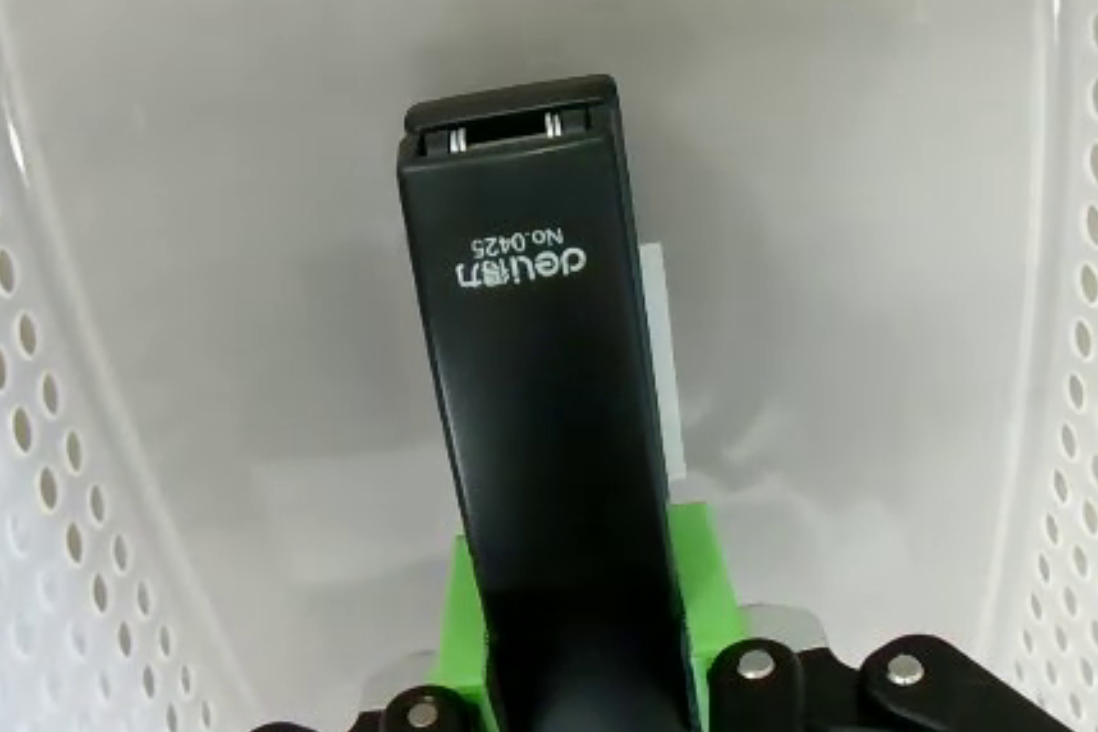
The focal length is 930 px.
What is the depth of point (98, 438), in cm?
16.6
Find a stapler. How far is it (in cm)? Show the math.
Pixel: (531, 451)
Endpoints: (455, 477), (663, 448)
Span in the image = sqrt((663 - 455)^2 + (477 - 448)^2) = 210 px
Actual span ≈ 2.9 cm
Distance from the camera = focal length * actual span / span in the image = 930 * 2.9 / 210 = 12.8 cm
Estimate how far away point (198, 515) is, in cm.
17.7
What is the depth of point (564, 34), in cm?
15.2
